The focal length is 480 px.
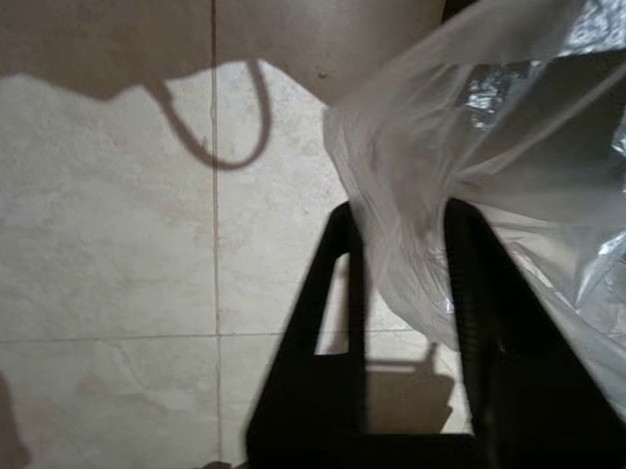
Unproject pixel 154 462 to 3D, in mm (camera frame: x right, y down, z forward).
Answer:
(-182, 260, 551)

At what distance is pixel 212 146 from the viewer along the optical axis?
1.219ft

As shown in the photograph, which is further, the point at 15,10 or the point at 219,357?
the point at 219,357

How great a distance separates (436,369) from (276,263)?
0.242m

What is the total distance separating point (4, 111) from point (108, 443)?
0.359 meters

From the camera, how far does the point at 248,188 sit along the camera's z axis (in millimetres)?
393

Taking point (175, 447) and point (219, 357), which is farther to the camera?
point (175, 447)

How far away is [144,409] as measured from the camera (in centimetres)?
50.5

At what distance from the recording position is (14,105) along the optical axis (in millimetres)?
339

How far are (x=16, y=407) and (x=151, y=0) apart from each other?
40.3 cm

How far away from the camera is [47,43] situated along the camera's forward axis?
0.323 metres

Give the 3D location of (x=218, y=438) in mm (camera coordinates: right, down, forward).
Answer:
(-109, 232, 545)

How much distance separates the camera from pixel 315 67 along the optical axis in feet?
1.151

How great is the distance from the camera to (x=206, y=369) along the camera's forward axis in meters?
0.488

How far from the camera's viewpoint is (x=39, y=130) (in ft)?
1.147

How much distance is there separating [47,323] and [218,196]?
0.194 meters

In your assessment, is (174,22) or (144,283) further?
(144,283)
